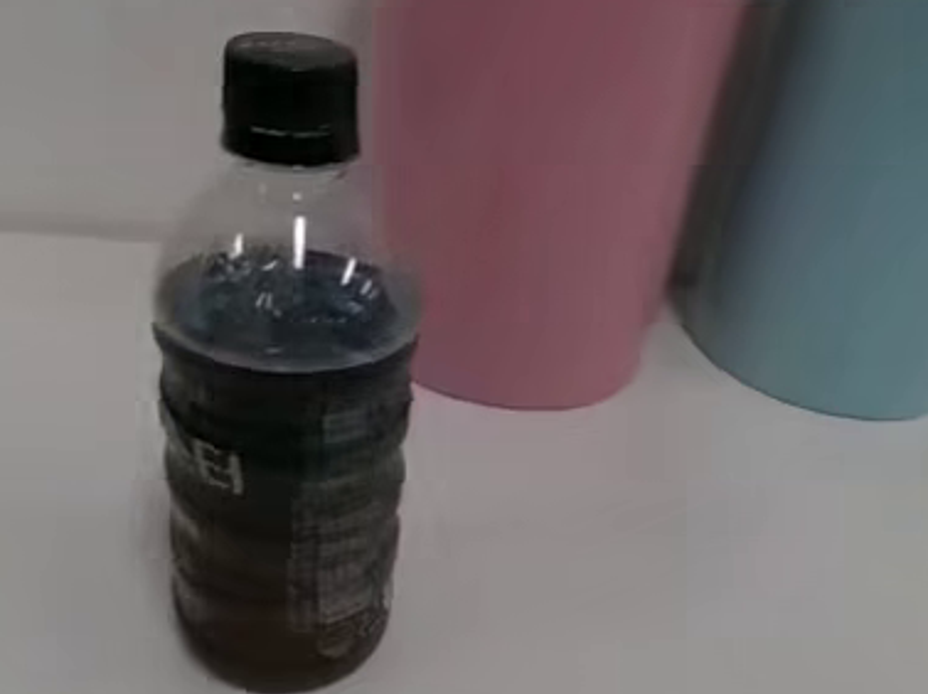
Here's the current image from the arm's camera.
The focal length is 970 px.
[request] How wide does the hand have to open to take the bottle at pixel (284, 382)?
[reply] Approximately 63 millimeters.
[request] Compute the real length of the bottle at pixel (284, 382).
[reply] Best guess, 184 millimeters.
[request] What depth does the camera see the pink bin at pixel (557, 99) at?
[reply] The depth is 369 millimeters.
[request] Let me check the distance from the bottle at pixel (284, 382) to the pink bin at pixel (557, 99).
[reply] Around 200 millimeters, point to point.
